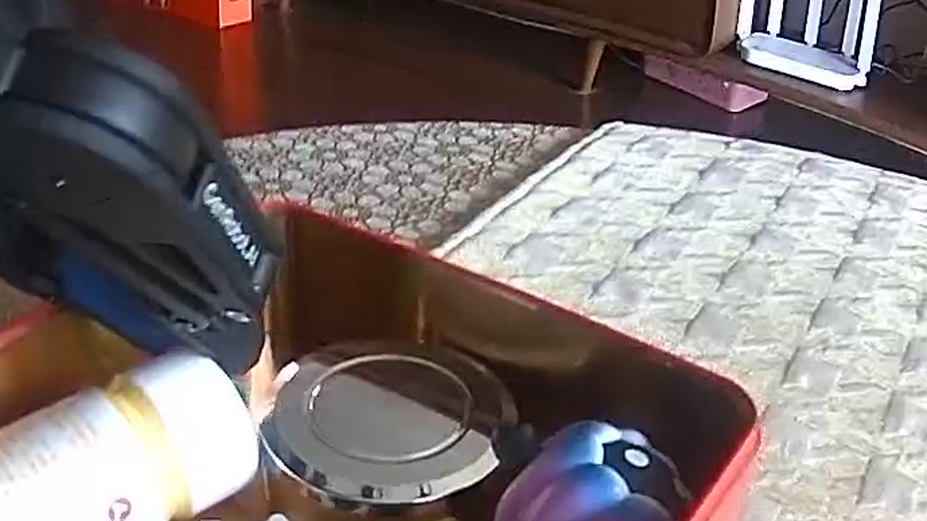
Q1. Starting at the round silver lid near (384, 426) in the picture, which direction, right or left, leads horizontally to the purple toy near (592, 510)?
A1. right

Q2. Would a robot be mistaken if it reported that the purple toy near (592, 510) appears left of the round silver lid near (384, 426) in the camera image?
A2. yes

